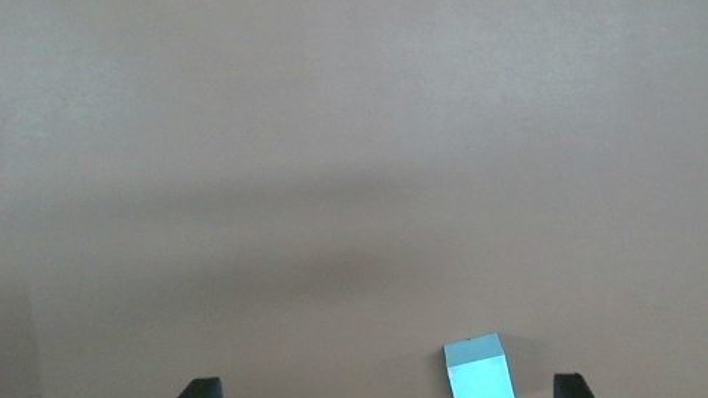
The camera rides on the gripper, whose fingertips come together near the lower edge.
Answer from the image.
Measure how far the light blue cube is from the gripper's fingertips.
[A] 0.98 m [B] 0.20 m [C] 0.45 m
[C]

